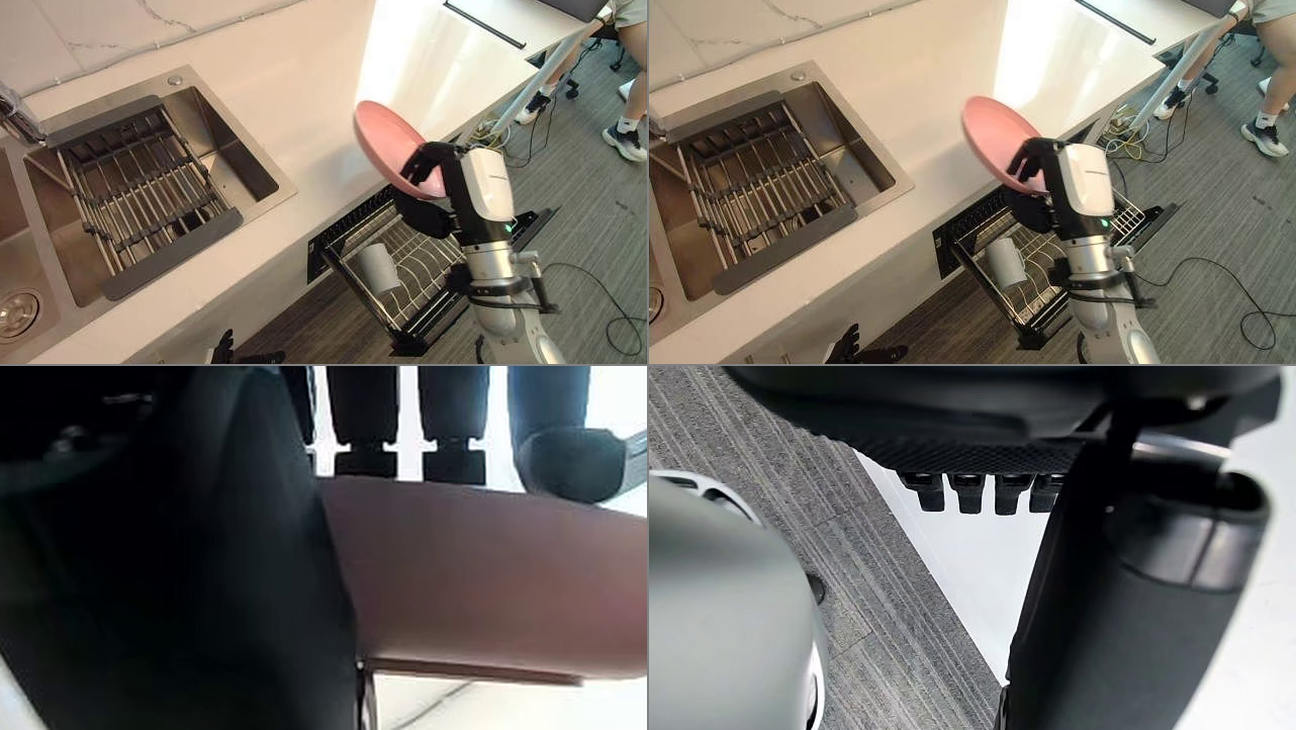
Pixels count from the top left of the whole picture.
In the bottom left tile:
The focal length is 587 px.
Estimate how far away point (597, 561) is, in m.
0.097
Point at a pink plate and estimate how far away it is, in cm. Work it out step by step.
Pixel: (540, 592)
Edge pixels: (522, 679), (534, 497)
Apparent size = √((534 − 522)² + (679 − 497)²) = 182 px
Real size ≈ 3.2 cm
Depth = focal length × real size ÷ apparent size = 587 × 3.2 ÷ 182 = 10.3 cm
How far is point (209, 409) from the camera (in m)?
0.048
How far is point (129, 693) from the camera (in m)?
0.051
